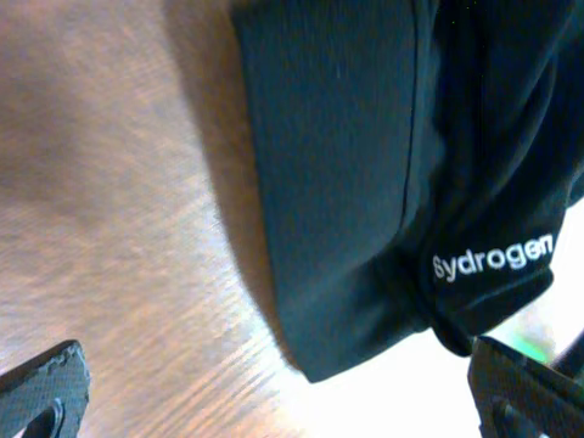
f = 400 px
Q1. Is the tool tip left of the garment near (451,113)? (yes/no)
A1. yes

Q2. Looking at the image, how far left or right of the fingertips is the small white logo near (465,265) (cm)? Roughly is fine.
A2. right by 8

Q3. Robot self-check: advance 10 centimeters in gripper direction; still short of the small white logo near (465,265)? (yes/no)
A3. no

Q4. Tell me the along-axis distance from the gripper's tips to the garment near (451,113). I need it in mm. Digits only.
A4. 90

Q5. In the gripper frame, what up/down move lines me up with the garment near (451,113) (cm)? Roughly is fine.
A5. up by 4

